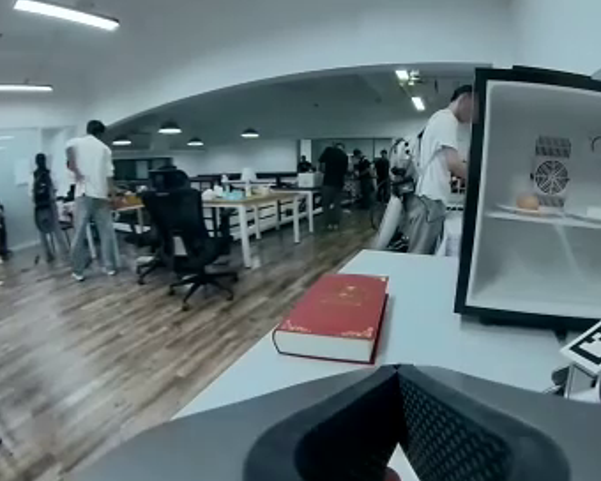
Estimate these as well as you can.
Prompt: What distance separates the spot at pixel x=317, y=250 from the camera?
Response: About 12.2 ft.

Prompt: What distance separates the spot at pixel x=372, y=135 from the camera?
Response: About 13.8 ft.

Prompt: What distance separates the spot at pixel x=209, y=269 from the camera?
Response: About 9.7 ft.

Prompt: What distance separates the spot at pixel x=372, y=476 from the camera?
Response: About 0.3 ft.

